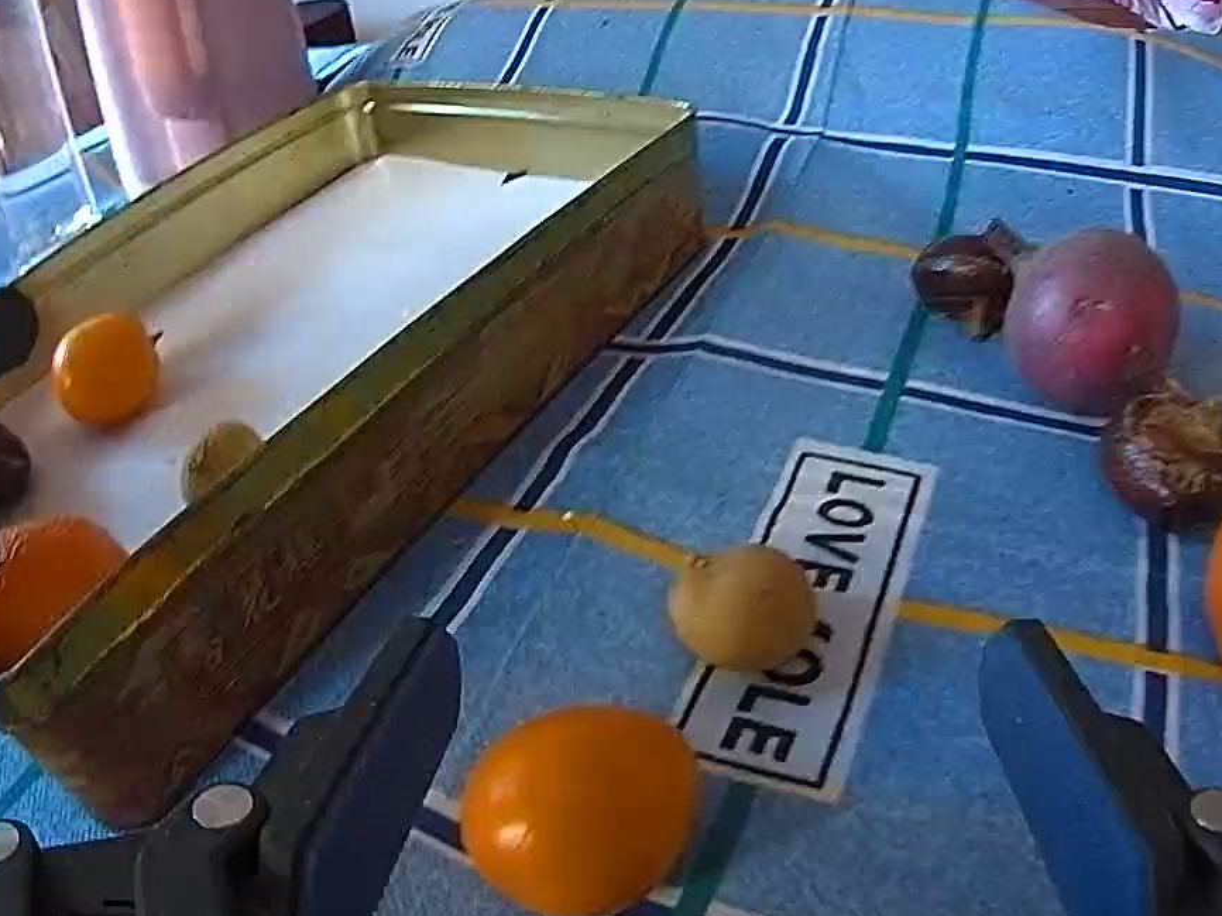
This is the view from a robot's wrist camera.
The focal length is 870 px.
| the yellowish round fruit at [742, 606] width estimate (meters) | 0.029 |
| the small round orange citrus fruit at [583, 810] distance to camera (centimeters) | 12.1 |
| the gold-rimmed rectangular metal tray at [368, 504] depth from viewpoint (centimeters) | 19.0 |
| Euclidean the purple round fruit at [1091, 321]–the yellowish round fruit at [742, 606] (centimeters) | 11.6 |
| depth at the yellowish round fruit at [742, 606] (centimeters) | 16.4 |
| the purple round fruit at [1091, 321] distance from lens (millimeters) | 206 |
